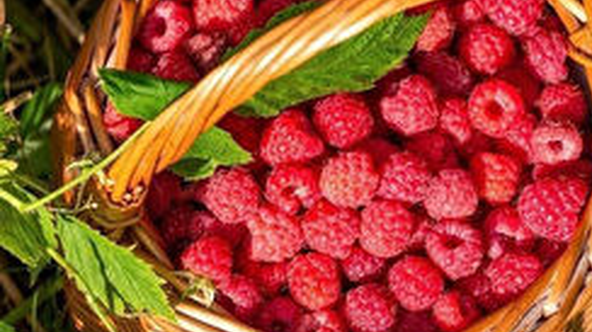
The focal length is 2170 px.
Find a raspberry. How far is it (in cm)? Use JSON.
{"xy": [554, 207], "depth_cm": 69.4}
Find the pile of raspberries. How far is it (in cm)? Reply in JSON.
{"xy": [382, 153], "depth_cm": 71.9}
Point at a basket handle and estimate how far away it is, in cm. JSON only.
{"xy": [365, 10], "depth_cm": 61.5}
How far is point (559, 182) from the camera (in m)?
0.70
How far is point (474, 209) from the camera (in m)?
0.71
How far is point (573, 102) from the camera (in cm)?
72.3
